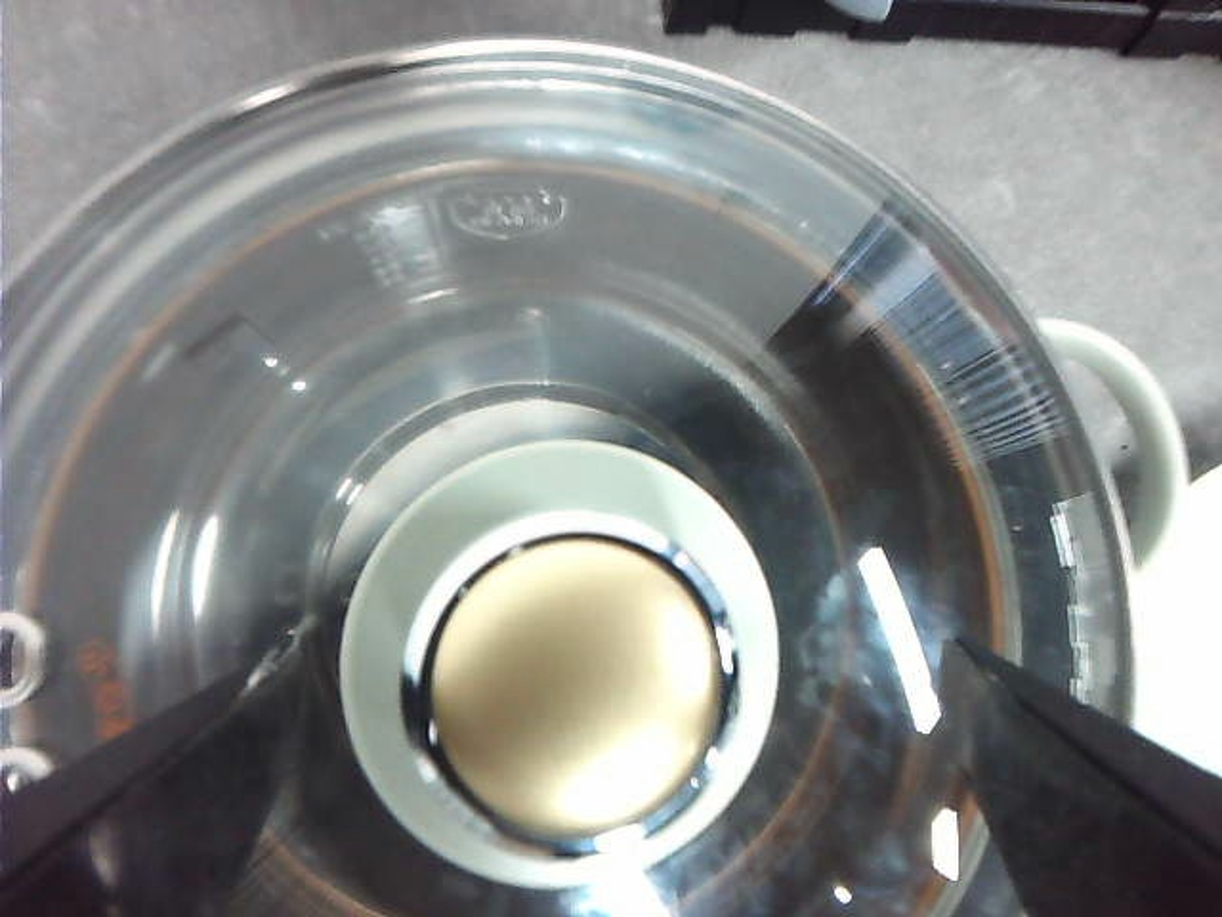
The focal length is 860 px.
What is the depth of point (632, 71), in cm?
18.6
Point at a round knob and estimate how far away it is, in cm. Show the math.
Location: (575, 679)
Edges: (546, 541), (604, 830)
Size in the image = sqrt((604 - 546)**2 + (830 - 541)**2) = 295 px
Actual size ~ 3.9 cm
Depth = focal length * actual size / size in the image = 860 * 3.9 / 295 = 11.4 cm
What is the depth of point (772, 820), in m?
0.245
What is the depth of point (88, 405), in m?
0.174
